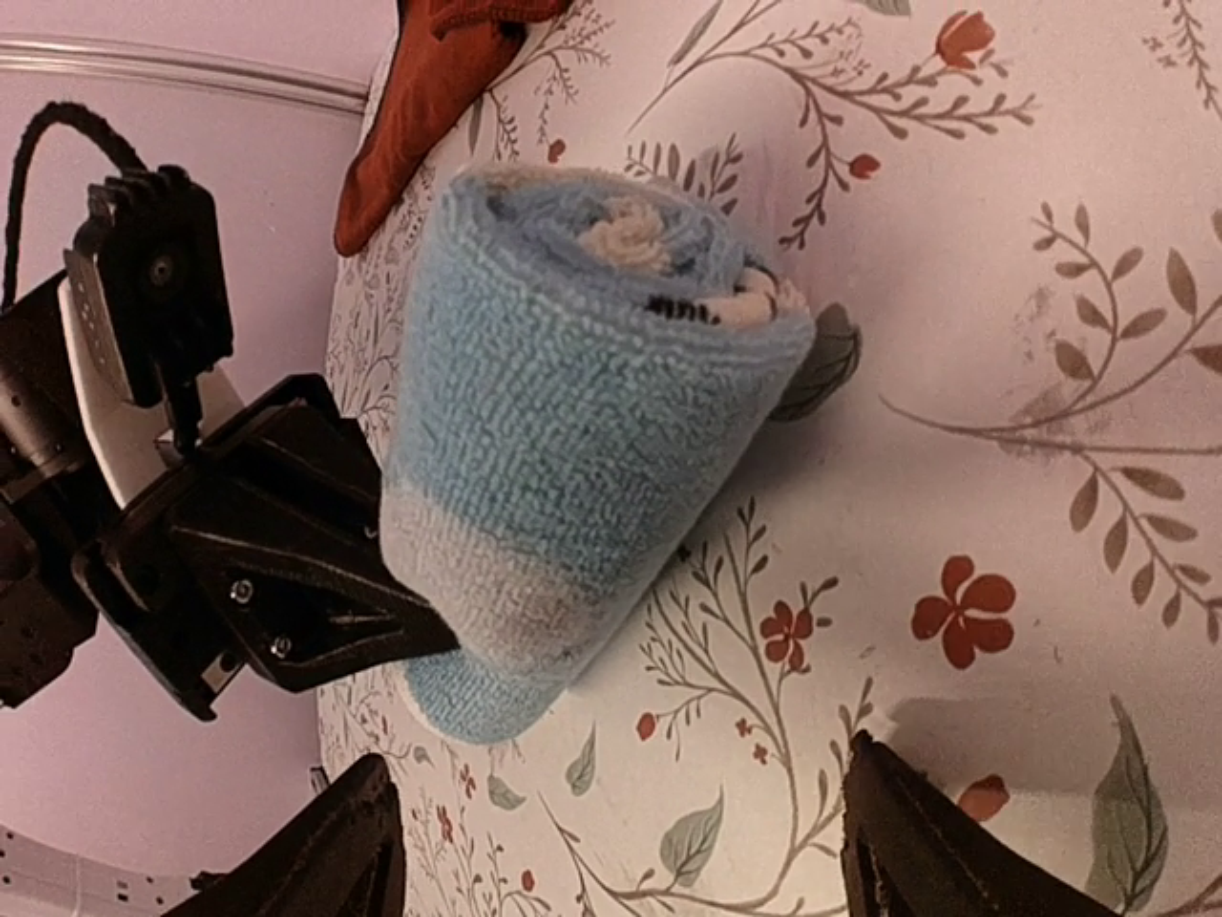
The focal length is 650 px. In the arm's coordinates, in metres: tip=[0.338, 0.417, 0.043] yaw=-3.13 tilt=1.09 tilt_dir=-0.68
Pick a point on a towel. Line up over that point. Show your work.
Towel: at (604, 344)
Where the gripper would land: (772, 744)
Error right in the image: about 0.020 m (as if seen from straight overhead; perspective puts the point's pixel left of the landing spot)
Error up in the image: about 0.063 m
Image right, in the arm's axes = (cos(yaw), sin(yaw)) = (cos(-3.13), sin(-3.13)) = (-1.000, -0.012)
Image up, in the arm's axes = (-sin(yaw), cos(yaw)) = (0.012, -1.000)
Move = error right * image right + error up * image up = 0.020 * (-1.000, -0.012) + 0.063 * (0.012, -1.000) = (-0.019, -0.063) m
Goal = tip + move = (0.338, 0.417) + (-0.019, -0.063) = (0.319, 0.354) m
Length of the move = sqrt((-0.019)^2 + (-0.063)^2) = 0.066 m
Lined up already (within 0.02 m)? 0.066 >= 0.02, so no
